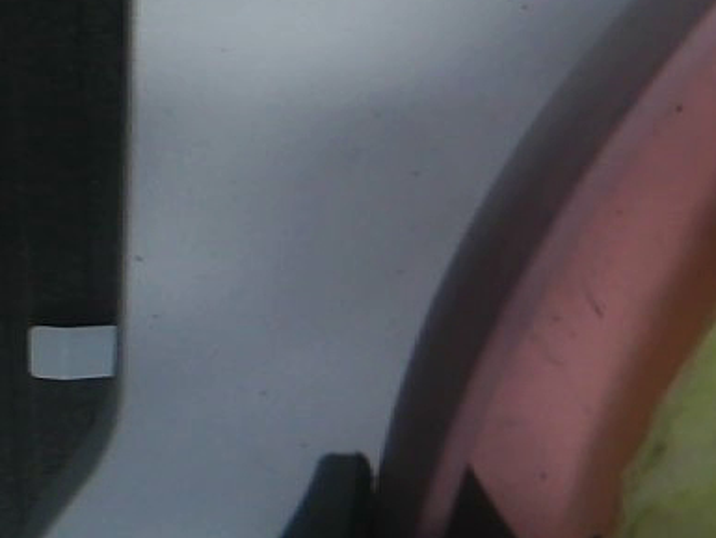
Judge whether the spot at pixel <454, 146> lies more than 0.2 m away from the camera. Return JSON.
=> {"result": true}
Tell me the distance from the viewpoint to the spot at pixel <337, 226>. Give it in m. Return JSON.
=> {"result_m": 0.242}
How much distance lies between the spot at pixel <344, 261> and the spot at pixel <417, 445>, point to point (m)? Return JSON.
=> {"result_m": 0.152}
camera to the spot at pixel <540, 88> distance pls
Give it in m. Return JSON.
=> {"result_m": 0.246}
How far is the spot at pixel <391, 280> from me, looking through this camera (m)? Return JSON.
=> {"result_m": 0.252}
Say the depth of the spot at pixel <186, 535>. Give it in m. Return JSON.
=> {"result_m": 0.261}
